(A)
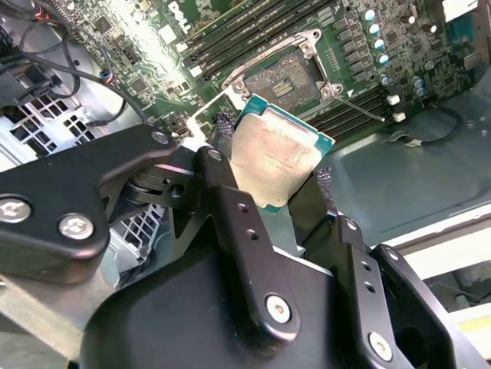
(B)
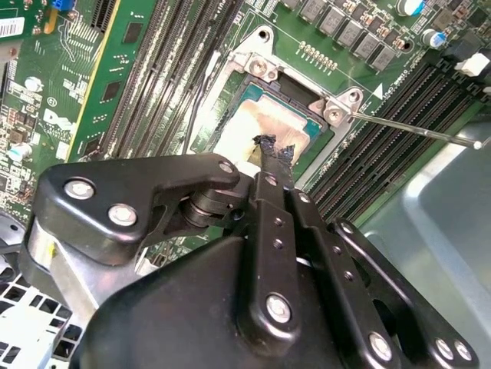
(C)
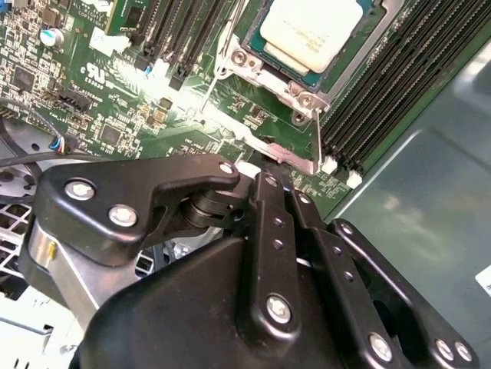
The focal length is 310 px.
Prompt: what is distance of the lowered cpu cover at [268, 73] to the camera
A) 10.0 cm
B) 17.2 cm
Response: B

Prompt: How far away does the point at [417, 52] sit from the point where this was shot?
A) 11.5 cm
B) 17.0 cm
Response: B

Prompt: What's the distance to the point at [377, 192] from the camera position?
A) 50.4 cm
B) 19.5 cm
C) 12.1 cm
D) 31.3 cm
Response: B

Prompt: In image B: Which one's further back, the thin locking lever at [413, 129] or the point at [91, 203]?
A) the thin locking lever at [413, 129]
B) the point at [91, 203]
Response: A

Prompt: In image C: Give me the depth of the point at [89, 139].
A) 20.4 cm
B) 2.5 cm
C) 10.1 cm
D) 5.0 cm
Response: A

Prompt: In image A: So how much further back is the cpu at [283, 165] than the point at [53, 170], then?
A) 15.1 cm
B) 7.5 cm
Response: B

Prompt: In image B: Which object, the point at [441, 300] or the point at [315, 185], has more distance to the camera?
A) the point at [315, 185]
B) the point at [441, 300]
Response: A

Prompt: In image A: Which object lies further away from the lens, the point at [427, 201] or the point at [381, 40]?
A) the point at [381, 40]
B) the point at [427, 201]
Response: A

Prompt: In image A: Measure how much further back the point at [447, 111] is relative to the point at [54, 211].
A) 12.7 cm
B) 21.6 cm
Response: B

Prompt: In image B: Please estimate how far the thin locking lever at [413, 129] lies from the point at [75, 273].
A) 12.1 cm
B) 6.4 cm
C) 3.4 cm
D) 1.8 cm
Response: A

